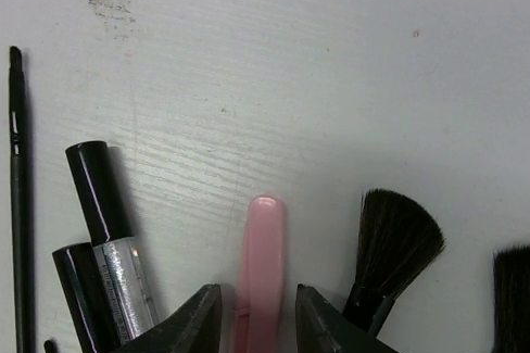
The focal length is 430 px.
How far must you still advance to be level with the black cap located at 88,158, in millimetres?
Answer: 28mm
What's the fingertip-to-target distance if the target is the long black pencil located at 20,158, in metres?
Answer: 0.096m
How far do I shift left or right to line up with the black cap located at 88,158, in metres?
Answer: 0.056m to the left
